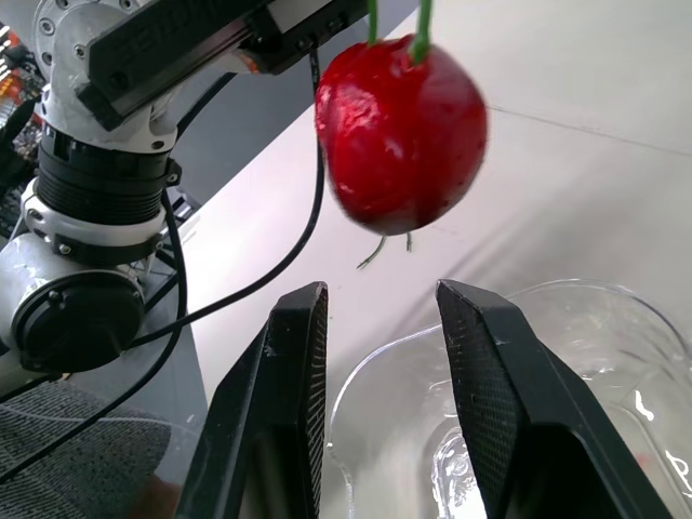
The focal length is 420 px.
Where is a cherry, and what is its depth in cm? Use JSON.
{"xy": [402, 136], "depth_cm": 6.4}
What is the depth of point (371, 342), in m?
0.298
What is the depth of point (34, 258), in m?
0.209
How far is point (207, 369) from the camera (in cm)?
39.9
